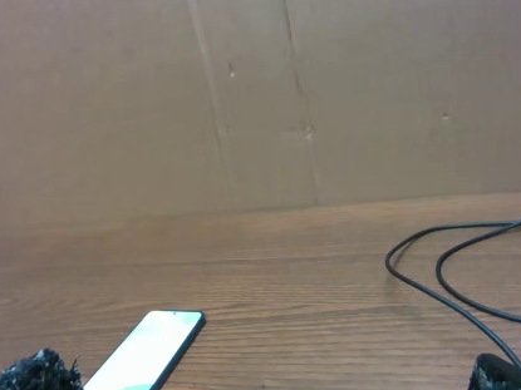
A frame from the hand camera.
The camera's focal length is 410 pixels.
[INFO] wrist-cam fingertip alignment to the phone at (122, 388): left by 13.5 cm and down by 21.0 cm
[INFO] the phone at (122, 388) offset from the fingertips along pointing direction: 19.3 cm
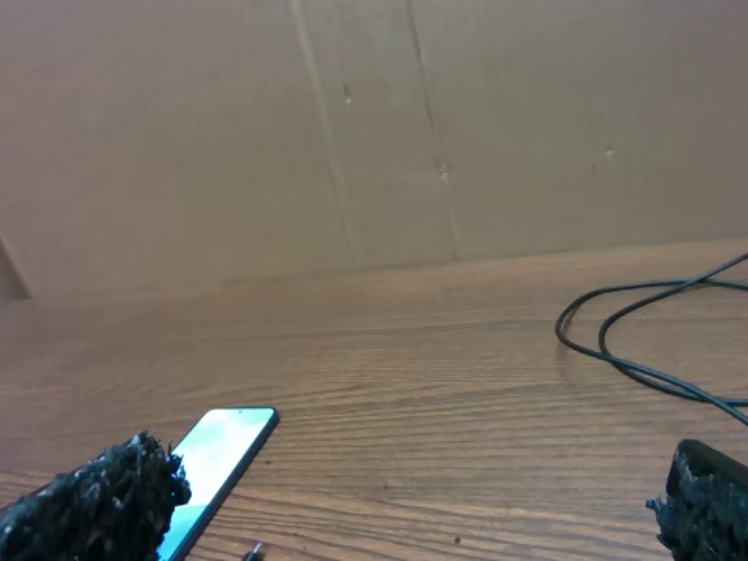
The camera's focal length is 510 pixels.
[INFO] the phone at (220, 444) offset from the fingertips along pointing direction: 23.7 cm
